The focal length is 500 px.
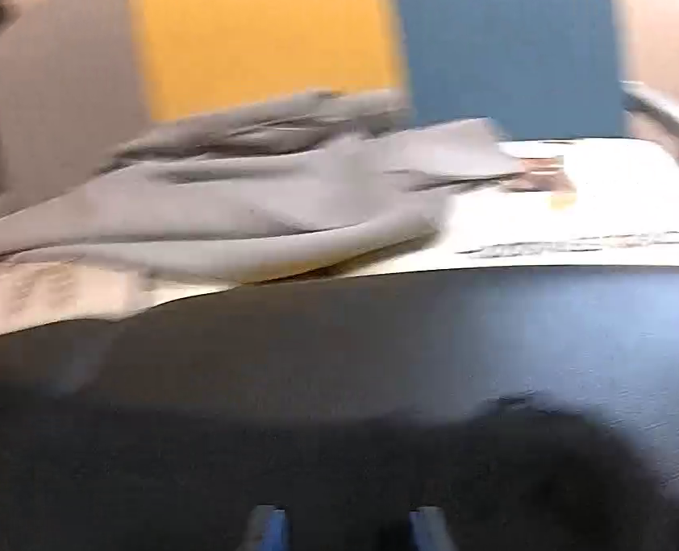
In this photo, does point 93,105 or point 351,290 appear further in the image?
point 93,105

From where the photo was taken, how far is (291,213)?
1.761 ft

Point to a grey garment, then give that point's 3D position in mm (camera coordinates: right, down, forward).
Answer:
(247, 200), at (-103, -87, 560)

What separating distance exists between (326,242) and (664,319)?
328 millimetres

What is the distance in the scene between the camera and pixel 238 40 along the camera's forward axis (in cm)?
70.8

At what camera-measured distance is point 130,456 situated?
0.612 feet

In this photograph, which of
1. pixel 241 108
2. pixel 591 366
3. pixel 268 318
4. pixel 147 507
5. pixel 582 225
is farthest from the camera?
pixel 241 108

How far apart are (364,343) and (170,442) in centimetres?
10.0

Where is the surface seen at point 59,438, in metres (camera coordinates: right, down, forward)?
(-0.136, 0.072, 0.202)

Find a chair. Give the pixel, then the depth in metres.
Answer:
(385, 0), 0.673 metres

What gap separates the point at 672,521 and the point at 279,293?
22.9 cm

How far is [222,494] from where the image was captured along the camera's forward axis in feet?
0.539

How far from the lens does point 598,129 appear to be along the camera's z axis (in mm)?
720

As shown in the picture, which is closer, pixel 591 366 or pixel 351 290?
pixel 591 366

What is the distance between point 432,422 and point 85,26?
872mm

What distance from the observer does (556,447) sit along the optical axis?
0.165m

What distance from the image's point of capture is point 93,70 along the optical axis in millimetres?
738

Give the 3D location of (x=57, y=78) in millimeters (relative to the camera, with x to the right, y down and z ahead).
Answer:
(-495, -385, 747)

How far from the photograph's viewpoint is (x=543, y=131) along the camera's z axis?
73.0cm

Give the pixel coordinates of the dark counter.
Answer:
(586, 338)

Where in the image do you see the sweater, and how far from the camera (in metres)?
[102,508], 0.163 metres
